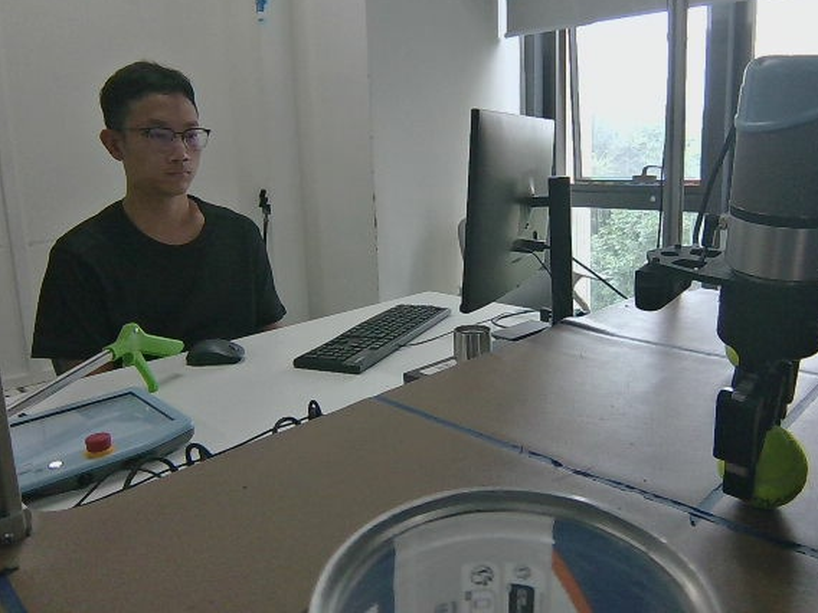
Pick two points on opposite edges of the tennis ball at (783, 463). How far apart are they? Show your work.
Physical size: about 5.9 cm
Opposite edges: (771, 508), (792, 435)
Size in pixels = sqrt((792 - 771)^2 + (508 - 435)^2) = 76 px
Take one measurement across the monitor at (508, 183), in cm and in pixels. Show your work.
Physical size: about 32.4 cm
Opposite edges: (499, 300), (514, 115)
Size in pixels = sqrt((514 - 499)^2 + (300 - 115)^2) = 186 px
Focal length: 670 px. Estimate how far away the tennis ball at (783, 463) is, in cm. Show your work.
Depth = focal length * physical size / size in pixels = 670 * 5.9 / 76 = 52.0 cm
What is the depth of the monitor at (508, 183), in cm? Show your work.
Depth = focal length * physical size / size in pixels = 670 * 32.4 / 186 = 116.7 cm
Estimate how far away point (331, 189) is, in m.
2.590
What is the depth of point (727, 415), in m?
0.479
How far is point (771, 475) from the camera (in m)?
0.515
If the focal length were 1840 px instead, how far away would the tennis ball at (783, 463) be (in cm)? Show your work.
Depth = focal length * physical size / size in pixels = 1840 * 5.9 / 76 = 142.8 cm
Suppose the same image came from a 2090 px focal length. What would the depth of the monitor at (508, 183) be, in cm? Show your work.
Depth = focal length * physical size / size in pixels = 2090 * 32.4 / 186 = 364.1 cm
